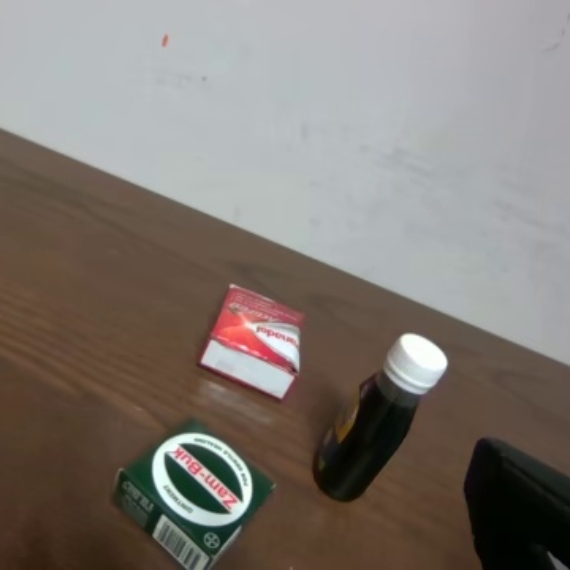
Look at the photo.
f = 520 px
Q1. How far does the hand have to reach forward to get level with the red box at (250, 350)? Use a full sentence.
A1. The axial distance from the jaws to the red box at (250, 350) is 23.8 cm.

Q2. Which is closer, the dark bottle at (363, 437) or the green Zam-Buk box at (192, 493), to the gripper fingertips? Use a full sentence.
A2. Comparing the dark bottle at (363, 437) with the green Zam-Buk box at (192, 493), the fingertips are nearer to the green Zam-Buk box.

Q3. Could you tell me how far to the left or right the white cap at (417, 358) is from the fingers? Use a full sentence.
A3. The left/right displacement of the white cap at (417, 358) relative to the tool tip is 11.1 cm to the right.

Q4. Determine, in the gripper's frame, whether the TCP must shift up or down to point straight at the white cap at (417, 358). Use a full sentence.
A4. In gripper coordinates, pointing straight at the white cap at (417, 358) requires the gripper to move down.

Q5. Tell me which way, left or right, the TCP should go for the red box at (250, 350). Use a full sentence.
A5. To reach the red box at (250, 350), the hand has to go right.

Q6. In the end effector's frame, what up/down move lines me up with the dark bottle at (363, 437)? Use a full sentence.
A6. The up/down move of the end effector in its own frame that lines it up with the dark bottle at (363, 437) is 13.8 cm down.

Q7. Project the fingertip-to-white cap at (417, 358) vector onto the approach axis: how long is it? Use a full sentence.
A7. The gripper's remaining advance to be level with the white cap at (417, 358) is 16.1 cm.

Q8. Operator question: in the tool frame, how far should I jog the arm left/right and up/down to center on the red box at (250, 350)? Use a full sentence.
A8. The alignment correction needed for the red box at (250, 350) in the gripper's frame is 2.7 cm to the right and 13.0 cm down.

